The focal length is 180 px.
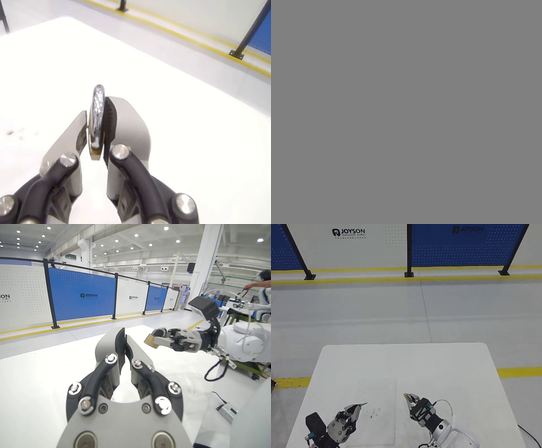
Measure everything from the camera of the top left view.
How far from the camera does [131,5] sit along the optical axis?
90.99 inches

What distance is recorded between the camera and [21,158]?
9.87 inches

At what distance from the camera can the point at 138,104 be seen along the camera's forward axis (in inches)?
15.41

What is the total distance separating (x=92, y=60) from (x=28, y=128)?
25.5 centimetres

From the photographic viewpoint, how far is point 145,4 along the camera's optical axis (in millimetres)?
2213

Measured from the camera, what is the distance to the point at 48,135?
0.945ft

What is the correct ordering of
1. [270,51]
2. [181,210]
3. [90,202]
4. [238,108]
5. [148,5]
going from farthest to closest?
[148,5], [270,51], [238,108], [90,202], [181,210]

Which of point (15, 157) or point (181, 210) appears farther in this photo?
point (15, 157)

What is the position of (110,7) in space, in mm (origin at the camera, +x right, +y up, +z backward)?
(-317, 1375, -2298)

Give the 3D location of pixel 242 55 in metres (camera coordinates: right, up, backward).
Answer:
(1.070, 0.570, -1.954)

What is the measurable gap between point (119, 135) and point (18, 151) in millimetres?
242

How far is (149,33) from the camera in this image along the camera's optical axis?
1.975 metres

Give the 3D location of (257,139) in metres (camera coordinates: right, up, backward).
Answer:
(0.244, -0.056, -0.393)

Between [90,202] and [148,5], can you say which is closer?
[90,202]

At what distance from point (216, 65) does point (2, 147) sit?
1.843 m

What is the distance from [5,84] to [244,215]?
49.9cm

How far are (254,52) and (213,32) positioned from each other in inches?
17.40

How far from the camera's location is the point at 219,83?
159.2 centimetres

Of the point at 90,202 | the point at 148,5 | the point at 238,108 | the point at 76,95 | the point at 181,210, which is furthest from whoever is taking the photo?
the point at 148,5

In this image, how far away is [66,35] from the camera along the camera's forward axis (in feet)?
1.719

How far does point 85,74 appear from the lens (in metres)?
0.420

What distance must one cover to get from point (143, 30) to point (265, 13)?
43.40 inches

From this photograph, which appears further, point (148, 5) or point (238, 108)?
point (148, 5)
